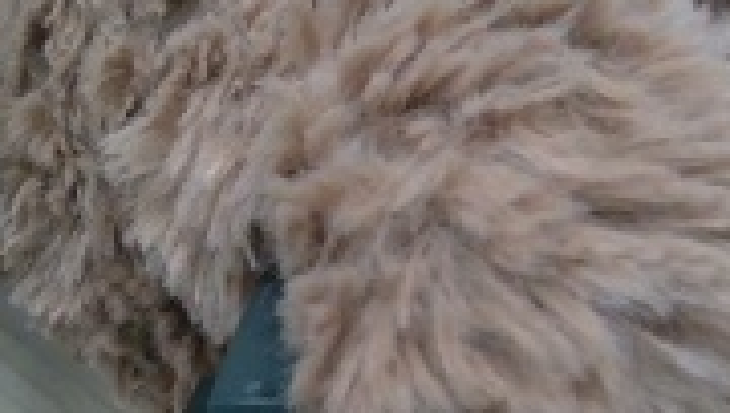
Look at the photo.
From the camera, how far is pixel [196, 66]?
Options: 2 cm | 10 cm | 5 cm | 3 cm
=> 10 cm
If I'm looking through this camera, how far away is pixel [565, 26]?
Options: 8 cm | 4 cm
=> 8 cm
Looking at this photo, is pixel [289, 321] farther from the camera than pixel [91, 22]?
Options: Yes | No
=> No
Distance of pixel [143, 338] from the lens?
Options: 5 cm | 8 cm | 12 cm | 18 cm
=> 12 cm
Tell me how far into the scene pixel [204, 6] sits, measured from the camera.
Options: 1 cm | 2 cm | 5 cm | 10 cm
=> 10 cm
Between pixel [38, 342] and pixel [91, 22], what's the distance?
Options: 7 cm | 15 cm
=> 15 cm
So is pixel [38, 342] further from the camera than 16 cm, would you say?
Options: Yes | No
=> Yes
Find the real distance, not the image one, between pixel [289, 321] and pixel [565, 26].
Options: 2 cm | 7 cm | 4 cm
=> 4 cm
